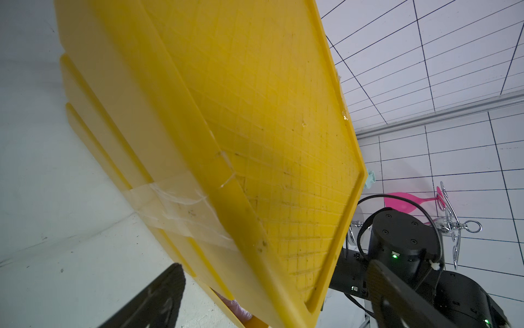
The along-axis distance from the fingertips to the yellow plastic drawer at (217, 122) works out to 0.026 m.
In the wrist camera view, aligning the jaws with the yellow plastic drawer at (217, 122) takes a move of 0.026 m left and 0.065 m up.
